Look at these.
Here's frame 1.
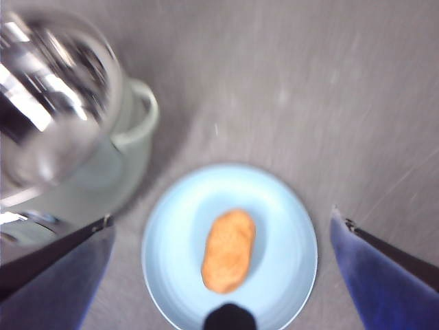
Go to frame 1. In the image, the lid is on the left.
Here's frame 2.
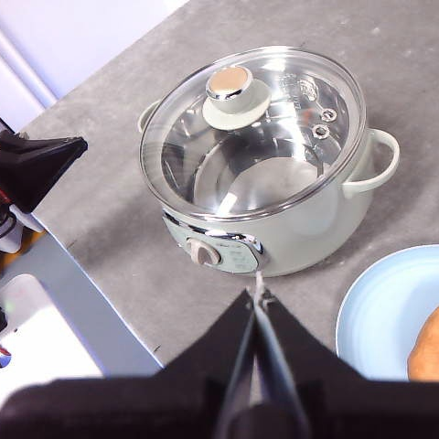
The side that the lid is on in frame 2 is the right.
